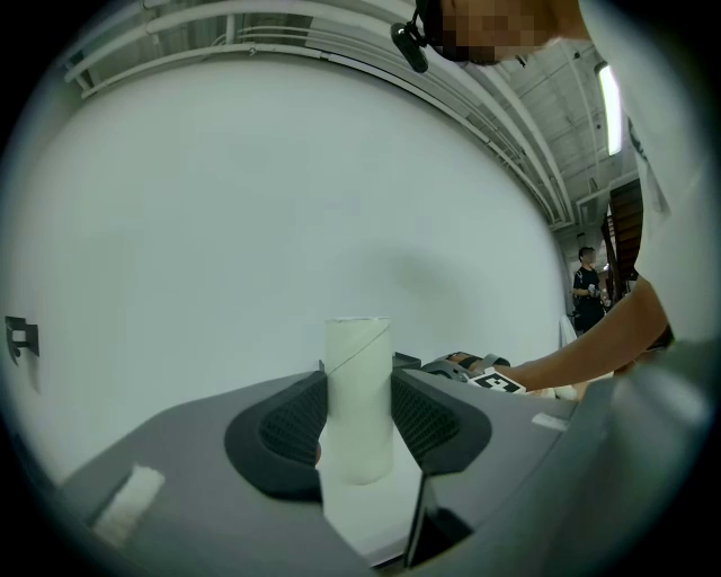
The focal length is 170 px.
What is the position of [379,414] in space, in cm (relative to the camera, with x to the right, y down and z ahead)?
(1.2, 8.9, 10.2)

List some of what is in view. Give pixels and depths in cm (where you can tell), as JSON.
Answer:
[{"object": "ceiling lamp", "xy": [608, 107]}, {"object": "bare cardboard tube", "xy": [358, 362], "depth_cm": 10.3}]

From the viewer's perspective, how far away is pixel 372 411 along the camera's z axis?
10.1 centimetres

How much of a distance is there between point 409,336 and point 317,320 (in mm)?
217

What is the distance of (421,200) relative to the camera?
19.27 inches

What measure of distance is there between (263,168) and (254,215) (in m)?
0.13

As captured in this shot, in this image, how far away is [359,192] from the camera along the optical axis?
40.0cm

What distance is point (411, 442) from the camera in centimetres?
8.3

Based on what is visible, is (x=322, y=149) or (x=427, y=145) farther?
(x=427, y=145)

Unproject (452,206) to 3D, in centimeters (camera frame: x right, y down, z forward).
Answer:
(34.1, -30.2, 55.7)

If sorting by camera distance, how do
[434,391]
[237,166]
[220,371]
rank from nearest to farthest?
1. [434,391]
2. [220,371]
3. [237,166]

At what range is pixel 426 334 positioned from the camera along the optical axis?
40.5 centimetres

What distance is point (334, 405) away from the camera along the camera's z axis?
0.10 meters

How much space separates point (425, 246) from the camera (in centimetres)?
45.3

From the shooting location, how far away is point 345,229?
1.201ft

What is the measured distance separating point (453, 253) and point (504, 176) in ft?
4.79

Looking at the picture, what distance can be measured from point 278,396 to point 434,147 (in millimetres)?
977

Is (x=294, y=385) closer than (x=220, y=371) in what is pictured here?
Yes
